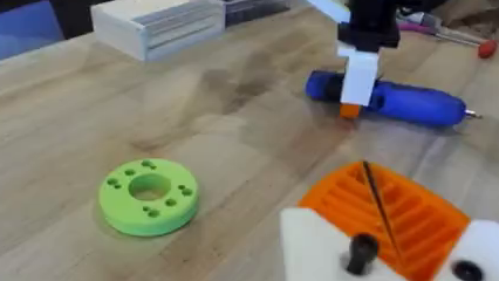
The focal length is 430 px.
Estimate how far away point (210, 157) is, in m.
0.461
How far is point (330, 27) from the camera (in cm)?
81.8
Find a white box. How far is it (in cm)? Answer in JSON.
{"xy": [154, 22], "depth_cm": 62.6}
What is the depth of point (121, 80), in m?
0.578
